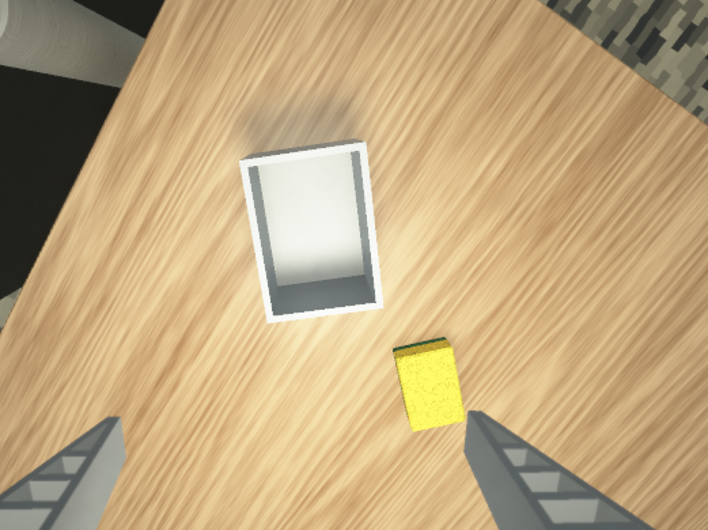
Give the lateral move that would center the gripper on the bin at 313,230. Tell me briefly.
Probably 2.1 centimeters right.

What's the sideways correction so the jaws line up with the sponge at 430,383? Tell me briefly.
From here, 13.9 centimeters right.

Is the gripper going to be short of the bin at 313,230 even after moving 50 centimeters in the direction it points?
No

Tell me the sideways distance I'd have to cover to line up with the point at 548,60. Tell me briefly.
Estimate: 22.9 centimeters right.

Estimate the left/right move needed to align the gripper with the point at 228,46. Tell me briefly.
For the point at 228,46: 5.6 centimeters left.

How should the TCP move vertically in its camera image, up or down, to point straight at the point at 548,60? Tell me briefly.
Up.

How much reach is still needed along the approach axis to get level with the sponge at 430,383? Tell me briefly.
30.6 centimeters along the approach axis.

